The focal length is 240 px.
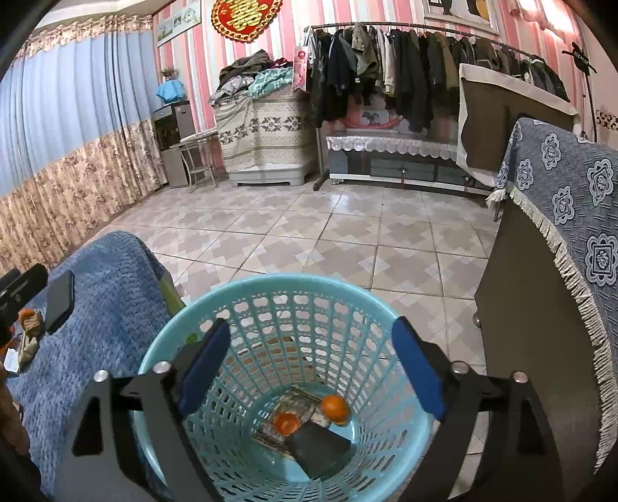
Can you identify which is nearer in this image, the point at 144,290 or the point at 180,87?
the point at 144,290

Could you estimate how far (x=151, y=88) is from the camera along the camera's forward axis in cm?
192.5

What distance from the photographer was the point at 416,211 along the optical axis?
143.0cm

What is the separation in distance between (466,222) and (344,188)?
3.136 ft

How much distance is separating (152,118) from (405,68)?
2.765m

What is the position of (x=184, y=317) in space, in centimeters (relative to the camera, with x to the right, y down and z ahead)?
(-13.1, 6.7, 21.7)

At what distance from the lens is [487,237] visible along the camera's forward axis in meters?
1.133

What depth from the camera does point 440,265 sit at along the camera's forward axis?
3.240ft

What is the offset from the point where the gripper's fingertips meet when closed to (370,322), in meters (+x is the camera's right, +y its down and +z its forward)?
(0.059, 0.033, 0.099)

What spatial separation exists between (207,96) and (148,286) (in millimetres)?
2641

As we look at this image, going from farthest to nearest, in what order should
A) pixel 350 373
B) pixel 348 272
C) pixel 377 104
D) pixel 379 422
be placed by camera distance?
1. pixel 377 104
2. pixel 348 272
3. pixel 350 373
4. pixel 379 422

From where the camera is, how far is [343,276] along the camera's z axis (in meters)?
1.002

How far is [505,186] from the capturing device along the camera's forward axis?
0.448 meters

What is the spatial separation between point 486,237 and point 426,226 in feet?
1.329

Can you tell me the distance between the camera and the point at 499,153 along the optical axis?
109.9cm

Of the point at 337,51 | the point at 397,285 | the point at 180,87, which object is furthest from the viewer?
the point at 180,87

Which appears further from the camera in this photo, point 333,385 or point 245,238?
point 245,238

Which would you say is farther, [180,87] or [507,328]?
[180,87]

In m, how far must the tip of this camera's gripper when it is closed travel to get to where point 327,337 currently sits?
0.172

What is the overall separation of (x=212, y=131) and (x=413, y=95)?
1.872 metres

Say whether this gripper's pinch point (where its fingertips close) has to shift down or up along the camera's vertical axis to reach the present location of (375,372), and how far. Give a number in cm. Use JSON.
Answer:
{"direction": "down", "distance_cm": 9.8}

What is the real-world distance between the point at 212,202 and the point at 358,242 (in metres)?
1.324

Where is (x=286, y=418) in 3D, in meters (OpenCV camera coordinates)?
(-0.038, 0.263, 0.314)

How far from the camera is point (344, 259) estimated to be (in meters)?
1.097

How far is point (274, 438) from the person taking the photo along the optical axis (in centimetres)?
28.7

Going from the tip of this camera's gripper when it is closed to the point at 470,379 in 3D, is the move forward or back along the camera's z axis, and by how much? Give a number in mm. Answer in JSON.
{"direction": "back", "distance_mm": 70}

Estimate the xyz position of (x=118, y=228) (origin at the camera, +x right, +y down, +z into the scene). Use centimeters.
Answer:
(-192.7, -25.6, 180.6)
